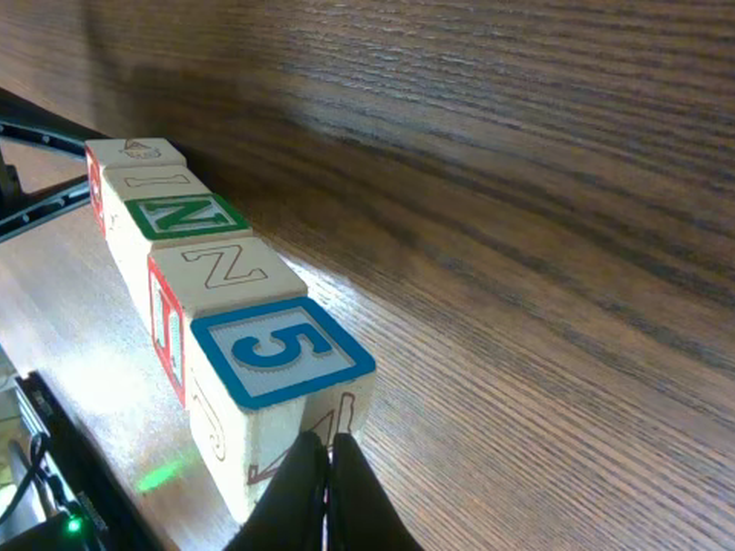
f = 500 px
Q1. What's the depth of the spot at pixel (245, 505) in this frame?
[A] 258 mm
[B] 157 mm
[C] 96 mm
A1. [C] 96 mm

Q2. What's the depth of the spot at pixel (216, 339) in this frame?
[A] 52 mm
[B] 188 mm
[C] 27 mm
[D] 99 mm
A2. [D] 99 mm

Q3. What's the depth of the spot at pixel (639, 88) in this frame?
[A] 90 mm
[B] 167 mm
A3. [A] 90 mm

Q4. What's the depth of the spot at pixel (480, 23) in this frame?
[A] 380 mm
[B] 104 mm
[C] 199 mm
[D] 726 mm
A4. [B] 104 mm

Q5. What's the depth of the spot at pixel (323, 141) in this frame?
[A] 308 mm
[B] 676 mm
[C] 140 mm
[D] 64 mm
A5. [C] 140 mm

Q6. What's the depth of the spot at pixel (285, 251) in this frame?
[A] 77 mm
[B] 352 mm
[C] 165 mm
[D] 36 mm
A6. [C] 165 mm

